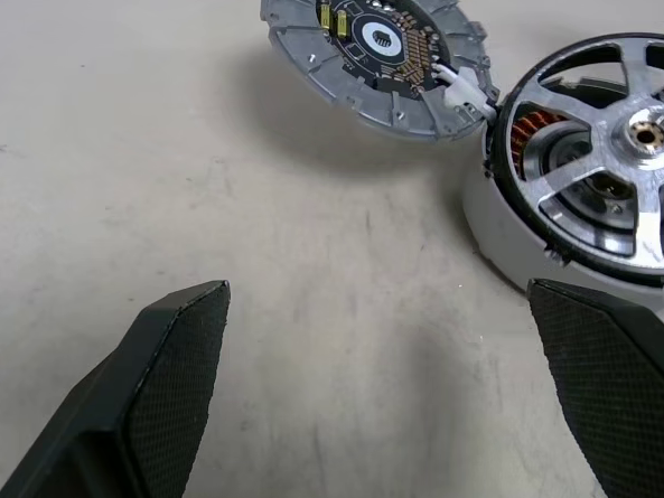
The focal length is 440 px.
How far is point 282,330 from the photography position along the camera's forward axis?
12.3cm

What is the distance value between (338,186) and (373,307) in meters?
0.044

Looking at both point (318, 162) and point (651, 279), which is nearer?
point (651, 279)

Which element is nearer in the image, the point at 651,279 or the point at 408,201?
the point at 651,279

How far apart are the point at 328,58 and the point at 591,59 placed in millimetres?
84

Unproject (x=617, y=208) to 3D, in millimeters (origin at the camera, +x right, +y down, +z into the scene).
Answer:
(78, -11, 120)

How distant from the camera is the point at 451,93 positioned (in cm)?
12.8

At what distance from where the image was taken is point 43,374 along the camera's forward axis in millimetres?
103

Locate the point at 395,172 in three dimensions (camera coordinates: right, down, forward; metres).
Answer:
(0.023, -0.027, 0.159)

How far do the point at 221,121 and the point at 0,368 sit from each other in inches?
3.84

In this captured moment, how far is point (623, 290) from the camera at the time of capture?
11.6cm

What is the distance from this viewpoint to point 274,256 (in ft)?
0.440

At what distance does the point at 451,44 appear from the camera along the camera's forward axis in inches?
5.58

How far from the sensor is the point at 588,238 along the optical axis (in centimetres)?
11.6

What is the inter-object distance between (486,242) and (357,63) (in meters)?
0.067

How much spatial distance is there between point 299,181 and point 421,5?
7.3cm

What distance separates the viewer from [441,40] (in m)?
0.143

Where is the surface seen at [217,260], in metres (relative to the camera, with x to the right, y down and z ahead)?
(-0.034, 0.003, 0.129)

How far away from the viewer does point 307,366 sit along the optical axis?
0.119 meters

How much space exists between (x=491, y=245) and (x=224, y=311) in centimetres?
8.2
